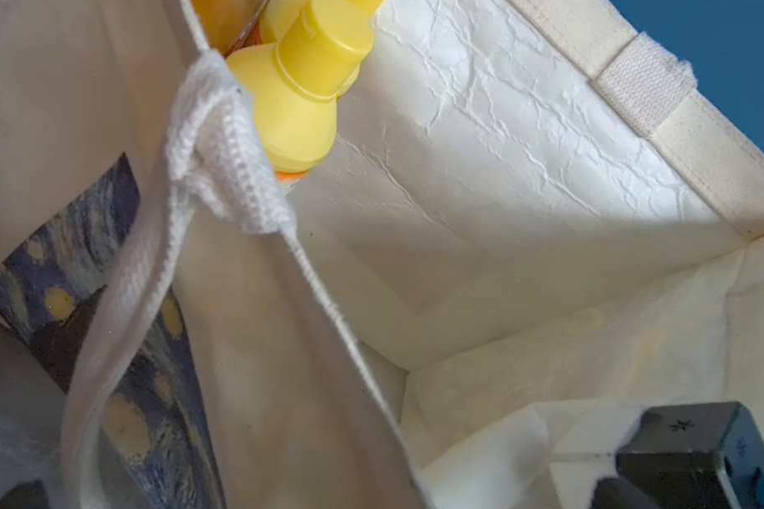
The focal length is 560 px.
Would the shopping bag at pixel (527, 167) appear on the left or right if this photo were shown unmirrored?
right
If the shopping bag at pixel (527, 167) were slid sideways to the farther side edge of the photo, which edge would it reach, right or left?
left
